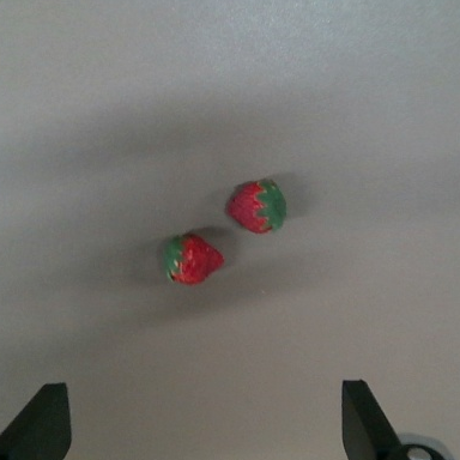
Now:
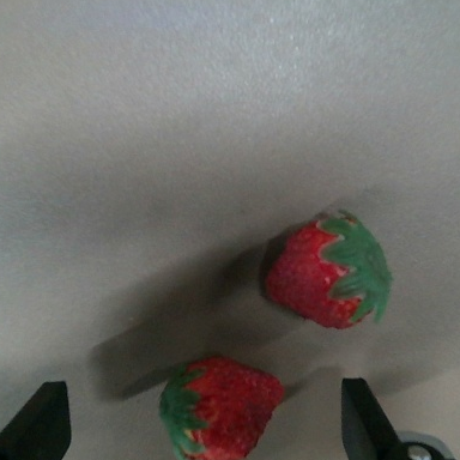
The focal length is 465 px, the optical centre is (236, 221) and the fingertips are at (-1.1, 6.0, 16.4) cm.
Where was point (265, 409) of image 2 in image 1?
[212, 263]
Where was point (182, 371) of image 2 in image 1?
[177, 237]
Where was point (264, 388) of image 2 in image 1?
[214, 255]
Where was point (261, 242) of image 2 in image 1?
[228, 186]
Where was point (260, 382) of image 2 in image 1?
[213, 252]
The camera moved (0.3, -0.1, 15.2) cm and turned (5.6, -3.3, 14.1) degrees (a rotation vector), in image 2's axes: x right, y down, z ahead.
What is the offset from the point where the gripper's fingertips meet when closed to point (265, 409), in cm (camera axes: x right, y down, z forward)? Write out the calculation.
Same point in image 1: (212, 263)
Lens distortion: small
With the camera's turn undone = (212, 263) rotated by (-5.6, 3.3, -14.1) degrees = (255, 310)
Shift in y = 310 − 409 = -99 px
Pixels from centre = 310 − 221 = 89 px
Depth = (focal length × move down − pixels from centre × move ahead) ÷ shift = (465 × (-0.1) − 89 × 15.2) ÷ (-99) = (-46.5 − 1352.8) ÷ (-99) = -1399.3 ÷ (-99) = 14.1 cm
Right of the camera = (x − centre x) × depth ÷ focal length = (265 − 236) × 14.1 ÷ 465 = 0.9 cm
Down from the camera = (y − centre y) × depth ÷ focal length = (409 − 221) × 14.1 ÷ 465 = 5.7 cm
From the fingertips = (right, down, depth) − fingertips = (0.9, 5.7, 14.1) − (-1.1, 6.0, 16.4) = (2.0, -0.3, -2.3) cm
Between the fingers? yes
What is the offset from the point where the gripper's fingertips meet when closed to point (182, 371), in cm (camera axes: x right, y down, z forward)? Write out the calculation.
Same point in image 1: (177, 237)
Lens distortion: small
With the camera's turn undone = (177, 237) rotated by (-5.6, 3.3, -14.1) degrees = (215, 293)
Shift in y = 293 − 371 = -78 px
Pixels from centre = 293 − 221 = 72 px
Depth = (focal length × move down − pixels from centre × move ahead) ÷ shift = (465 × (-0.1) − 72 × 15.2) ÷ (-78) = (-46.5 − 1094.4) ÷ (-78) = -1140.9 ÷ (-78) = 14.6 cm
Right of the camera = (x − centre x) × depth ÷ focal length = (182 − 236) × 14.6 ÷ 465 = -1.7 cm
Down from the camera = (y − centre y) × depth ÷ focal length = (371 − 221) × 14.6 ÷ 465 = 4.7 cm
From the fingertips = (right, down, depth) − fingertips = (-1.7, 4.7, 14.6) − (-1.1, 6.0, 16.4) = (-0.6, -1.3, -1.8) cm
Between the fingers? maybe
